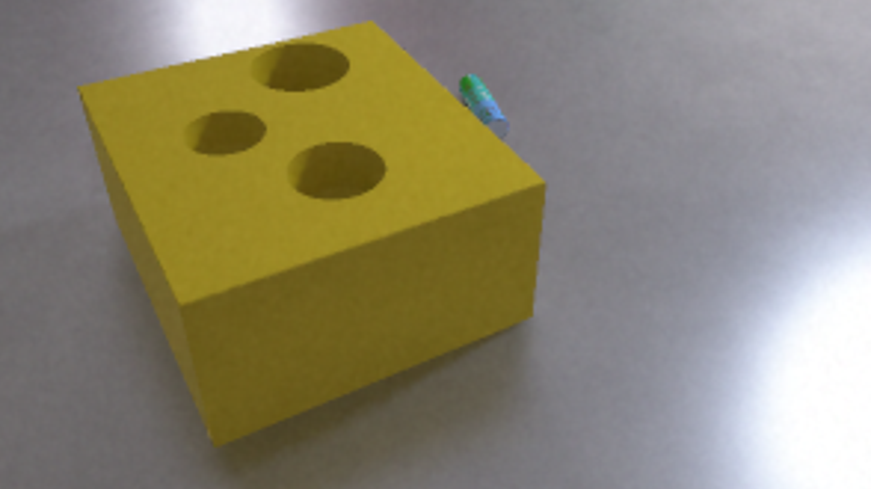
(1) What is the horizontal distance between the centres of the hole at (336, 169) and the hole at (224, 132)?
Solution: 5.3 cm
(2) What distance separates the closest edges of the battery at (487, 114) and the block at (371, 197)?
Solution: 5.1 cm
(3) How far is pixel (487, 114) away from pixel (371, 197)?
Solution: 17.1 cm
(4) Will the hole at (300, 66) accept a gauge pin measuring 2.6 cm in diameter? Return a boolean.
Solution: true
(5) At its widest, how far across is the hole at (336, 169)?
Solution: 3.8 cm
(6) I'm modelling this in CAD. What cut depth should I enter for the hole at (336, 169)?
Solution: 2.2 cm
